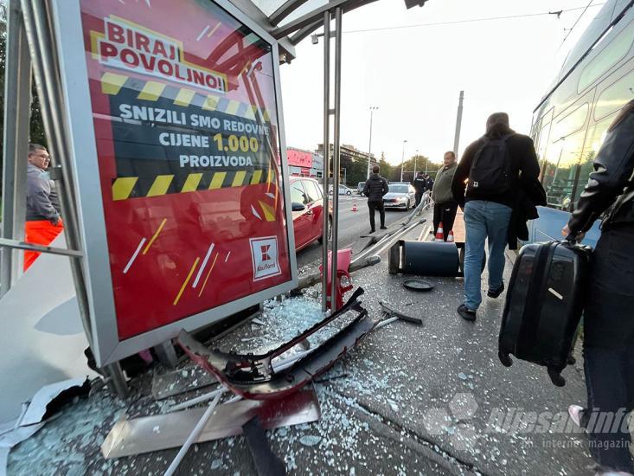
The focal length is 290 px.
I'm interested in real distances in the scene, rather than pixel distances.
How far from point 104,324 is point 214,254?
666 mm

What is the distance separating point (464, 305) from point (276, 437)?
227cm

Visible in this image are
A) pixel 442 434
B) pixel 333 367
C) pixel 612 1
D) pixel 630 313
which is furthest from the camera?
pixel 612 1

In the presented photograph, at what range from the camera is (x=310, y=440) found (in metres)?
1.57

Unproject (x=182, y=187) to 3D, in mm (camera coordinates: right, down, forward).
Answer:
(-768, -288, 1645)

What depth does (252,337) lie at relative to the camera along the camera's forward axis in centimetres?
253

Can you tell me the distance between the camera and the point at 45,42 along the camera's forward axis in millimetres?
1162

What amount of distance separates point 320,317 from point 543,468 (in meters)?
1.84

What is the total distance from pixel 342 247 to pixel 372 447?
17.9ft

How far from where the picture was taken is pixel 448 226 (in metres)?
5.94

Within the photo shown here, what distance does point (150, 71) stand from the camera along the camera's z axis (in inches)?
58.3

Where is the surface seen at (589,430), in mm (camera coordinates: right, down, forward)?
(1321, 933, 1393)

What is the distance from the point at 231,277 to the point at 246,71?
1.42 m

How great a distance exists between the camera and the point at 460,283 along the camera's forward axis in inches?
154

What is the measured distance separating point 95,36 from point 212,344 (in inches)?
83.8

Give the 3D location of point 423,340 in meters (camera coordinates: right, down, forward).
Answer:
(0.92, 0.89, 2.50)

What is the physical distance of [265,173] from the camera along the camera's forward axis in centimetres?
217

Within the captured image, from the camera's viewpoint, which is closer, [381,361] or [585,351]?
[585,351]

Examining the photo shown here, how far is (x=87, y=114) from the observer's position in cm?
125

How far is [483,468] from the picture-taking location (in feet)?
4.62

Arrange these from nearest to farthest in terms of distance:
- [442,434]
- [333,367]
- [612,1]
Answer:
[442,434] → [333,367] → [612,1]

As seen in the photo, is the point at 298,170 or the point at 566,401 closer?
the point at 566,401

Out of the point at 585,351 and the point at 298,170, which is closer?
the point at 585,351
